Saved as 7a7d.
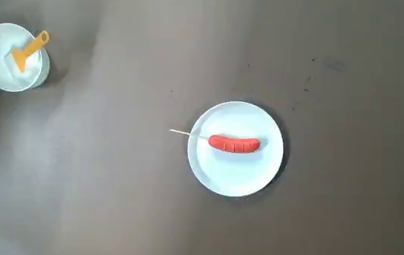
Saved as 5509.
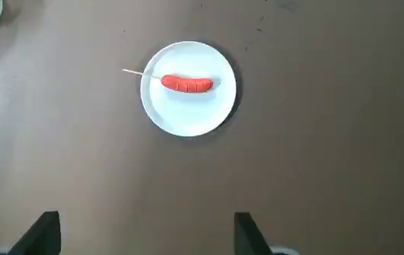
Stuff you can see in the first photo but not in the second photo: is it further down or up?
up
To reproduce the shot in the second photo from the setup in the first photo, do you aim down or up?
down
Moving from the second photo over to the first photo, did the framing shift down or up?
up
